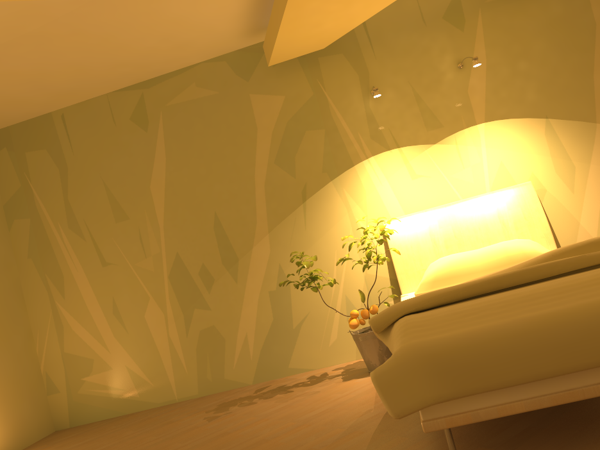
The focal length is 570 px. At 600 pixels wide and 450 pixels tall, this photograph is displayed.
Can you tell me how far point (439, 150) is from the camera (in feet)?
12.9

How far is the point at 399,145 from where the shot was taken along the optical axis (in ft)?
13.1

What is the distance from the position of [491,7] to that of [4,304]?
4084 mm

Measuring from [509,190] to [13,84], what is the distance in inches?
133

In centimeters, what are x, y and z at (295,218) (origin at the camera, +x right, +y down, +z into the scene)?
(-3, -5, 410)

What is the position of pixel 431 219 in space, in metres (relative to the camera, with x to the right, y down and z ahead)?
(0.89, -0.04, 3.84)

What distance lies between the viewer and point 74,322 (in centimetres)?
436

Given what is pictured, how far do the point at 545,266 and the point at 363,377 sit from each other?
4.73 feet

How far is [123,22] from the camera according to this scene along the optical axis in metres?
3.38

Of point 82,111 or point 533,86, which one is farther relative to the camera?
point 82,111

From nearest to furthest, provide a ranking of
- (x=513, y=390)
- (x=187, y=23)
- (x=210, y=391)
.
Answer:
1. (x=513, y=390)
2. (x=187, y=23)
3. (x=210, y=391)

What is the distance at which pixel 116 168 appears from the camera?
4341mm

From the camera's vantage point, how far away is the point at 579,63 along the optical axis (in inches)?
150

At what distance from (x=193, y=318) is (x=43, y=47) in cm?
207

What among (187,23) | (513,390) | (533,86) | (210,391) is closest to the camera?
(513,390)

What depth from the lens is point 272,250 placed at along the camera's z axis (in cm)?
412

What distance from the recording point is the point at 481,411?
1.64 meters

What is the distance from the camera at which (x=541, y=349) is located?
158 centimetres

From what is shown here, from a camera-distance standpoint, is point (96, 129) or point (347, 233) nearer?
point (347, 233)

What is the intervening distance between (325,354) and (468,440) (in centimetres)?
209

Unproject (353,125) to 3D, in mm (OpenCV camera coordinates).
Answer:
(381, -704, 4047)

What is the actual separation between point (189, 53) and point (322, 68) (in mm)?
956

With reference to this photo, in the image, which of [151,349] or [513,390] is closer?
[513,390]
